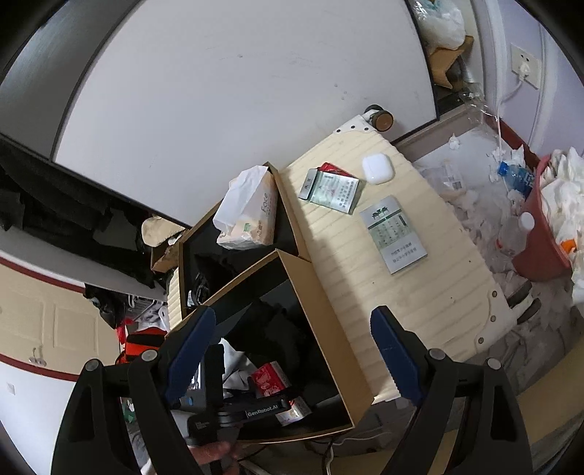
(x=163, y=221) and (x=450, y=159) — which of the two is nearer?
(x=450, y=159)

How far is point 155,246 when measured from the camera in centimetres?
71.5

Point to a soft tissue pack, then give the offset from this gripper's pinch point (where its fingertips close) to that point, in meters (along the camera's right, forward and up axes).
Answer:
(248, 212), offset (-0.065, 0.204, 0.093)

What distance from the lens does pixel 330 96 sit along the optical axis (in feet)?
1.107

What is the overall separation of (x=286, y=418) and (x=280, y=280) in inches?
7.93

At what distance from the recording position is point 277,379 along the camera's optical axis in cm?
26.3

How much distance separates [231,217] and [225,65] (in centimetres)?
25.1

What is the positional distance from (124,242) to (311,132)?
87.5 centimetres

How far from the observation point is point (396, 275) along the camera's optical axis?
25.2 cm

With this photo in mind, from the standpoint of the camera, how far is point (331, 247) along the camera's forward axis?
0.314m

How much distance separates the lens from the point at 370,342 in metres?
0.246

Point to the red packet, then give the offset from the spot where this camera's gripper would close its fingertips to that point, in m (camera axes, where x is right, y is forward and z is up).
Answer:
[270,379], offset (-0.028, 0.137, -0.140)

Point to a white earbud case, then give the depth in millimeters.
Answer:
(376,168), 288 millimeters

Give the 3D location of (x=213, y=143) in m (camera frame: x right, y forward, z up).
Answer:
(-0.145, 0.370, 0.198)

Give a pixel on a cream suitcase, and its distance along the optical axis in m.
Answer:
(419, 292), 0.230 m

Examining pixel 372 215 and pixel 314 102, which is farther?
pixel 314 102

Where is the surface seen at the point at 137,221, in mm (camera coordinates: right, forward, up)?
(-678, 824, 126)

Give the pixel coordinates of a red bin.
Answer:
(540, 240)

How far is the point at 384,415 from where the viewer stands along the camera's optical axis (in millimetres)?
403

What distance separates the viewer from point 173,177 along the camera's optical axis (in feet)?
1.326

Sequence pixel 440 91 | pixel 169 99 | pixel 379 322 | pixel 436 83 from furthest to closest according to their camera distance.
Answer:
pixel 440 91
pixel 436 83
pixel 169 99
pixel 379 322

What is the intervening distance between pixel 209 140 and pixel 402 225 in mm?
354
